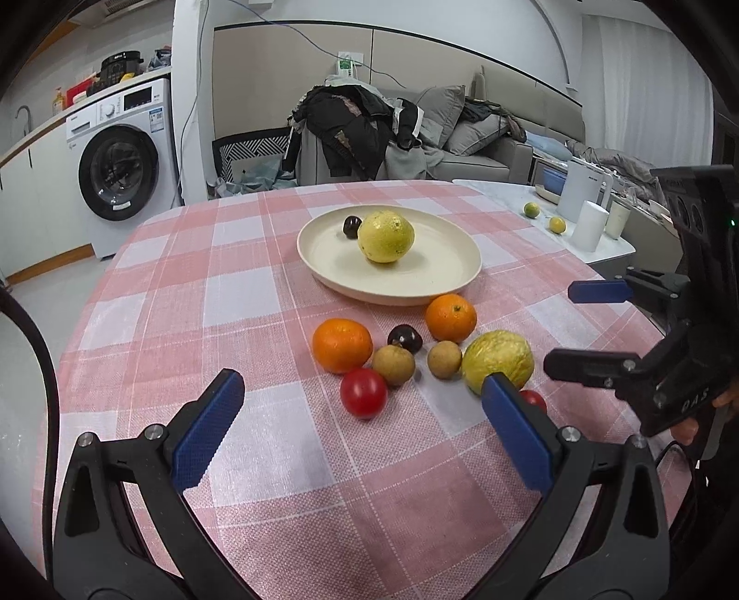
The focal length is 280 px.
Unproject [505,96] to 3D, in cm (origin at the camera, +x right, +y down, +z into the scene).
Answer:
(118.0, -159.4, 171.3)

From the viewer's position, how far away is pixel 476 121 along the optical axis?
1.36 m

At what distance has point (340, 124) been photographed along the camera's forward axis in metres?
0.97

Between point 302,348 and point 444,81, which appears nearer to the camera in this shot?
point 302,348

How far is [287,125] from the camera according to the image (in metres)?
1.55

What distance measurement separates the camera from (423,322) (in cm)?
23.9

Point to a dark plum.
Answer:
[351,227]

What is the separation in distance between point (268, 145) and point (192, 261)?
1.60 m

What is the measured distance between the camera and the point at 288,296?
25.6 cm

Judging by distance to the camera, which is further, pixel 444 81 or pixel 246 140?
pixel 444 81

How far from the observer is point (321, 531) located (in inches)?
4.17

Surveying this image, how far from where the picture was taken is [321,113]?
97.9 cm

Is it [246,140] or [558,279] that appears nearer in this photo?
[558,279]

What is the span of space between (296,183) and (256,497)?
1.70 metres

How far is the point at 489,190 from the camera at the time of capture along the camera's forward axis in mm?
901

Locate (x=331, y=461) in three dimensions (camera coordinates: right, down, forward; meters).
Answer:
(-0.017, 0.099, 0.141)

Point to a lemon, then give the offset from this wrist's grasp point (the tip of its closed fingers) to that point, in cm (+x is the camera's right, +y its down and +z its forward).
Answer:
(386, 237), offset (2.4, -8.6, 14.3)

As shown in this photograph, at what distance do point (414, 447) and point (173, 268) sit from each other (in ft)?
1.01

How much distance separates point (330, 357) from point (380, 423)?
5.3cm
